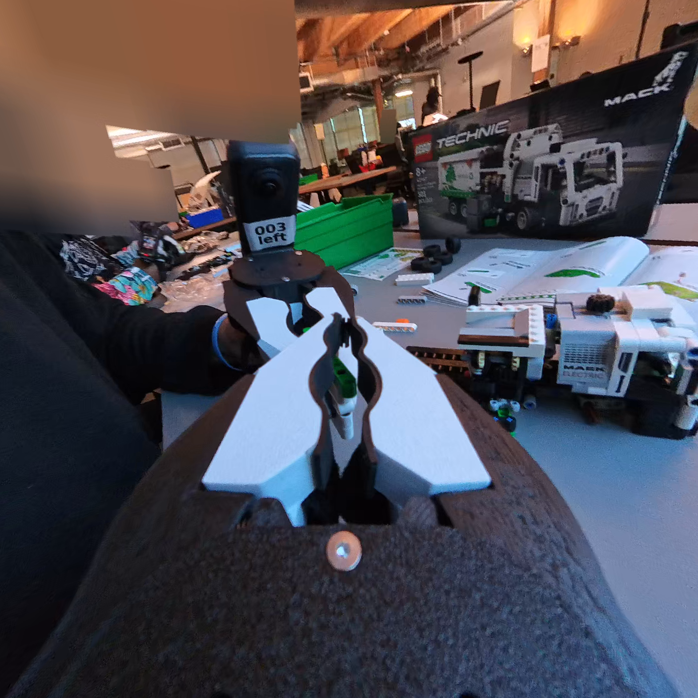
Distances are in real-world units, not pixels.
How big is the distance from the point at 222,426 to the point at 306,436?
23mm

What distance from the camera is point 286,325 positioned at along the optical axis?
186 mm

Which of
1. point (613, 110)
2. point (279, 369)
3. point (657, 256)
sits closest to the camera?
point (279, 369)

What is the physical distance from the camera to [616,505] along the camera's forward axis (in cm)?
14.8

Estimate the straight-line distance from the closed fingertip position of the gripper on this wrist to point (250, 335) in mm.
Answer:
66

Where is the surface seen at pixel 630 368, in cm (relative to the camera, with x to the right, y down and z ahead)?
(15.0, 1.0, 15.6)

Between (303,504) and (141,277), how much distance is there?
838 mm

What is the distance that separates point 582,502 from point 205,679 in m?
0.185

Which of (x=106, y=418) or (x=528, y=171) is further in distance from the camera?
(x=528, y=171)

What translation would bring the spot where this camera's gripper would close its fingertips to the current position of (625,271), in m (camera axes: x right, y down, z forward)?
(0.286, -0.065, 0.149)

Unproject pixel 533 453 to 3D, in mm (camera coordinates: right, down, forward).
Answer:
(114, 64, 181)

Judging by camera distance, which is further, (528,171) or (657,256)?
(528,171)

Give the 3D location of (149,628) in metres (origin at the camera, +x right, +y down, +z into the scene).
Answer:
(-0.028, 0.040, 0.041)

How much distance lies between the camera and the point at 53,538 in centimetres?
15.9

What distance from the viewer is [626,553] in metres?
0.132

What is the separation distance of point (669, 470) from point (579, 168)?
41.5 centimetres

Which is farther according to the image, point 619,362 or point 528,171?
point 528,171

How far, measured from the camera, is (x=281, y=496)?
0.066m

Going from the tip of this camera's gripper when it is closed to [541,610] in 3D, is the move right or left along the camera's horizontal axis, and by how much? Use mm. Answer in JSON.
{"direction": "right", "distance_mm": 29}

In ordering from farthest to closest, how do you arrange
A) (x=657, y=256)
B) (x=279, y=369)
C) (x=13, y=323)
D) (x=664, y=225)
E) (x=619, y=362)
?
(x=664, y=225), (x=657, y=256), (x=13, y=323), (x=619, y=362), (x=279, y=369)

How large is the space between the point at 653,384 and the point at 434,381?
0.153 m

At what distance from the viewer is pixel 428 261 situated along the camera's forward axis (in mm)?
473

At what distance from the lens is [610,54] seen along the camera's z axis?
459.3 centimetres

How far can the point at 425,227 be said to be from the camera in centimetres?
60.9

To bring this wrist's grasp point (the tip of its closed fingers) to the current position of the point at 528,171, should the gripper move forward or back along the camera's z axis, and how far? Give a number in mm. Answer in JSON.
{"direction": "forward", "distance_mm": 284}

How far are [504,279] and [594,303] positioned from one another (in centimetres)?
21.4

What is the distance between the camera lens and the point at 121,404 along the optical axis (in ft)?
0.800
